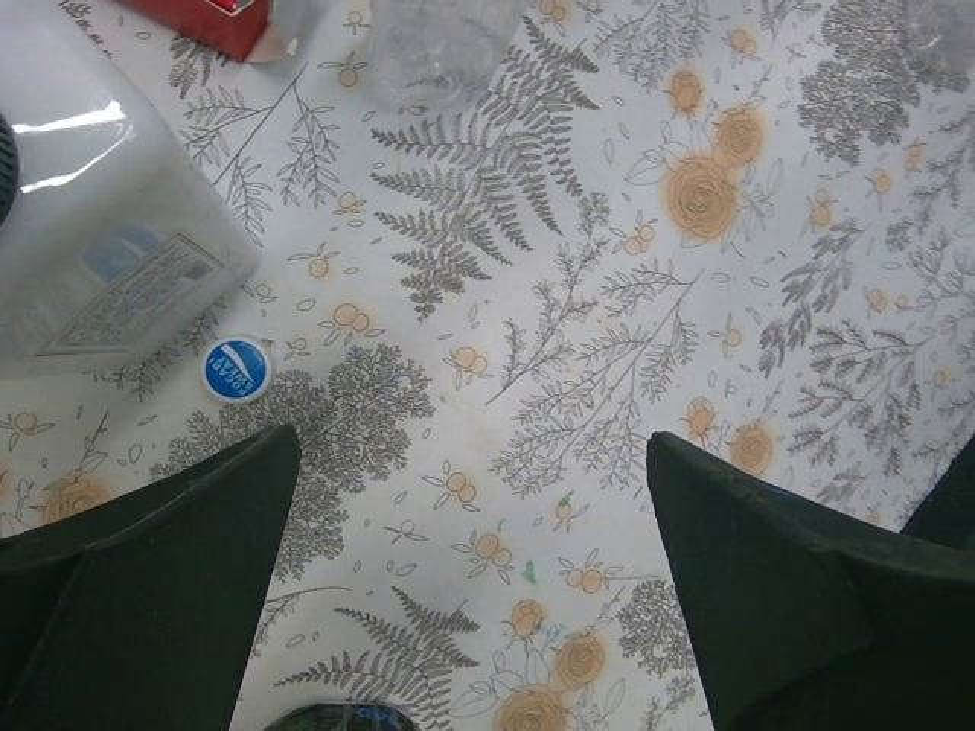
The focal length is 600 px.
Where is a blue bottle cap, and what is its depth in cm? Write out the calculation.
Position in the image: (235, 361)
Endpoints: (203, 370), (270, 370)
Apparent size = 270 - 203 = 67 px
True size ~ 2.7 cm
Depth = focal length * true size / apparent size = 600 * 2.7 / 67 = 24.2 cm
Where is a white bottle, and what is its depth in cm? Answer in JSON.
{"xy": [119, 242], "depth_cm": 13.0}
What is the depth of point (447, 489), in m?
0.290
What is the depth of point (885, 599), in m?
0.062
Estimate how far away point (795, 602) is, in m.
0.079
